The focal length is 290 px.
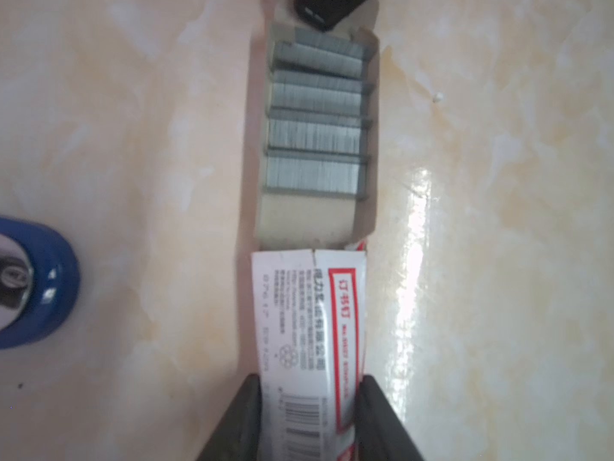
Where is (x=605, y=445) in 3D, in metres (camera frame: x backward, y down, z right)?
(-0.112, 0.078, 0.116)

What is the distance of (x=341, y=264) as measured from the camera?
3.52 inches

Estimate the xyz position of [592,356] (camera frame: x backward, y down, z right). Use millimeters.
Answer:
(-114, 46, 113)

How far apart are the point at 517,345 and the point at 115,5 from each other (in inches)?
7.59

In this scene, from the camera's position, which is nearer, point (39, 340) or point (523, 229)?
point (39, 340)

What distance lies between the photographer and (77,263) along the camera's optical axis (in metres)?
0.096

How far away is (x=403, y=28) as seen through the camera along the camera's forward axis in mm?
117

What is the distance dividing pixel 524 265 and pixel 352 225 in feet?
0.234

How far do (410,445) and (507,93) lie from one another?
0.420 ft

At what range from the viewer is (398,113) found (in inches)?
4.47

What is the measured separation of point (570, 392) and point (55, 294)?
0.186m

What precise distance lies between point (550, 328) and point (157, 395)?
0.147 m

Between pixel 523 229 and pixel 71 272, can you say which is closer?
pixel 71 272

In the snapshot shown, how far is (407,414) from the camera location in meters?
0.105

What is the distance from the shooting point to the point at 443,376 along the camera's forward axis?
10.7 cm

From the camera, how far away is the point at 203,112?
0.106 metres

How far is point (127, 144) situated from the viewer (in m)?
0.102

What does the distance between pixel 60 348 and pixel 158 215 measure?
1.97 inches

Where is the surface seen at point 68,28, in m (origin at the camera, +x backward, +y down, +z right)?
(-0.103, -0.068, -0.085)

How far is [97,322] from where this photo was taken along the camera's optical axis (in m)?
0.097
